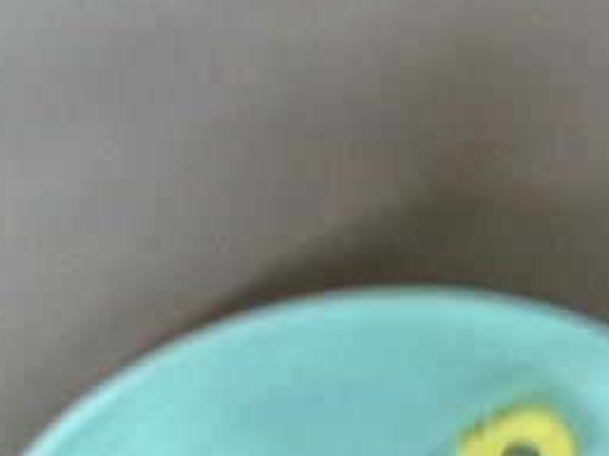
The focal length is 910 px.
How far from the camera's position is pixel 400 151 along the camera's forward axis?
0.190 metres

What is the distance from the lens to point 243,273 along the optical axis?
198 millimetres

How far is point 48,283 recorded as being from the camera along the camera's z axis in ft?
0.653

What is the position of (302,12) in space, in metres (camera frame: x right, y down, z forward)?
(0.000, -0.041, 0.183)

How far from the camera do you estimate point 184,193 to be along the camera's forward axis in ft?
0.633

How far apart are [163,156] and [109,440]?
6.0 cm

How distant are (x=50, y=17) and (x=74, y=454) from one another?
0.086m

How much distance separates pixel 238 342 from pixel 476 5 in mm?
81

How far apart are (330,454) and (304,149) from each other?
69 millimetres

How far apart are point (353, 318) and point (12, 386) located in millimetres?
79

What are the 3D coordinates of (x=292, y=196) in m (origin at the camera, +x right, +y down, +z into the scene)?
(-0.002, -0.006, 0.193)

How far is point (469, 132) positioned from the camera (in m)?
0.189

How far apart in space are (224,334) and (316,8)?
0.215 ft

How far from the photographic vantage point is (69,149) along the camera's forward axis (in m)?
0.191

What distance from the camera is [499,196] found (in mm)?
192

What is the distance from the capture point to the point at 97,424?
185 mm

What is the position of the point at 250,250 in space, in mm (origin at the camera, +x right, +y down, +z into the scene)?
(-11, 5, 196)

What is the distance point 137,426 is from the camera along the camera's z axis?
0.644 feet
